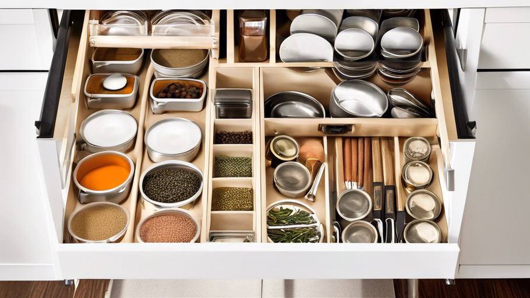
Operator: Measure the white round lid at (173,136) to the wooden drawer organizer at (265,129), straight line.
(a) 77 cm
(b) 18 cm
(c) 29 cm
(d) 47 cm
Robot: b
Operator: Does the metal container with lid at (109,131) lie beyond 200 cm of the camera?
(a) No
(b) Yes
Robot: a
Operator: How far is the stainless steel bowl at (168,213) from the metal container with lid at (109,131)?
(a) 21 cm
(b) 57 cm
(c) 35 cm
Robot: a
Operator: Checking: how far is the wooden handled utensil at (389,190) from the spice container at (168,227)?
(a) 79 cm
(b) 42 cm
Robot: b
